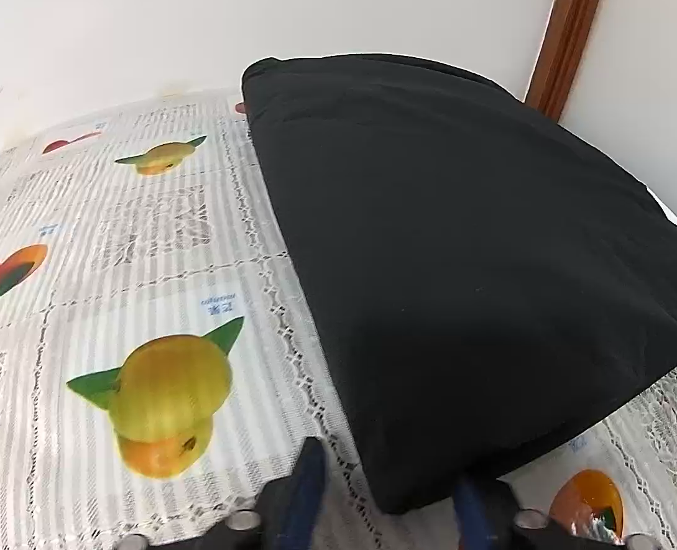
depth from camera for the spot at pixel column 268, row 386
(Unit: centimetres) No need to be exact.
15 cm

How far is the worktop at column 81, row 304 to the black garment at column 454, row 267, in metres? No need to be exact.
0.18 m

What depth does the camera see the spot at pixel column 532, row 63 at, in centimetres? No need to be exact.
58 cm

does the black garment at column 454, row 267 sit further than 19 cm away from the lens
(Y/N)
N

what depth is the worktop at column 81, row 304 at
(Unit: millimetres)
171 mm

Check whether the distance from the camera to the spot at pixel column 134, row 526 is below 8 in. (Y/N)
Y

